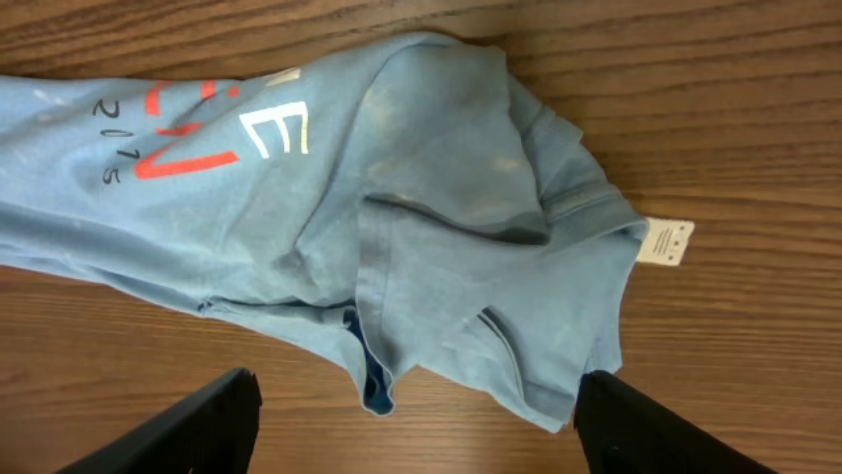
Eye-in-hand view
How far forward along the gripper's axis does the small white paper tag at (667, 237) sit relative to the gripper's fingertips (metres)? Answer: 0.129
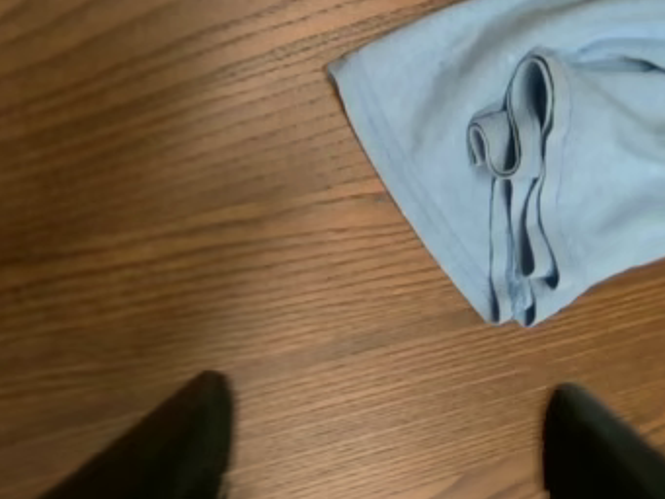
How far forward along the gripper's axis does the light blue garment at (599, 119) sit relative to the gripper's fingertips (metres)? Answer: 0.229
